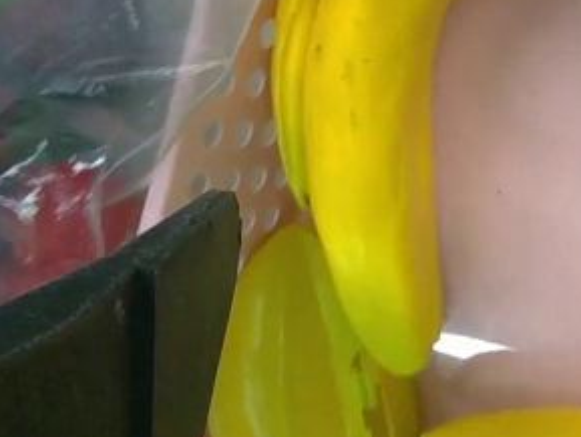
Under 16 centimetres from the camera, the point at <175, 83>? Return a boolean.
False
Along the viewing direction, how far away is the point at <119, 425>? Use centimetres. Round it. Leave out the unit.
10
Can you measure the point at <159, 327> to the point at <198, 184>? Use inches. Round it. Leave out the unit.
4
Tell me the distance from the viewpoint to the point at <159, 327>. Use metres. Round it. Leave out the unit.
0.11
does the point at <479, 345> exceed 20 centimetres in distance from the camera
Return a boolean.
True
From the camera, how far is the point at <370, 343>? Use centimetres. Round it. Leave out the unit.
22
